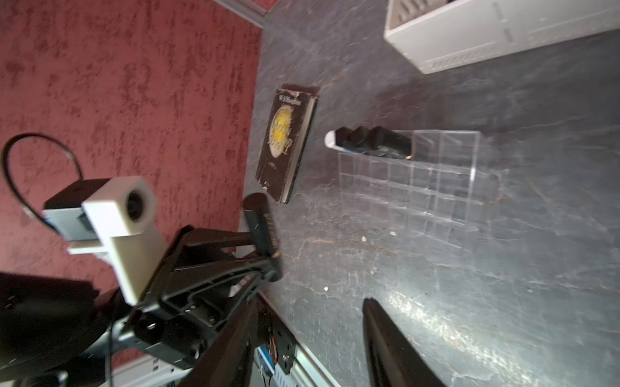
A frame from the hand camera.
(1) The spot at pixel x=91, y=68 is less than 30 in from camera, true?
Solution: yes
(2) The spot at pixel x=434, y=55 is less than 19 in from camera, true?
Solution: yes
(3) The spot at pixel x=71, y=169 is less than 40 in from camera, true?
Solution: yes
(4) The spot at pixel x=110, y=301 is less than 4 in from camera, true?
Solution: no
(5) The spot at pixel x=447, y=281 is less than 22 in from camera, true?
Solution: yes
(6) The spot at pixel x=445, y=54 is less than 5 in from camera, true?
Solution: no
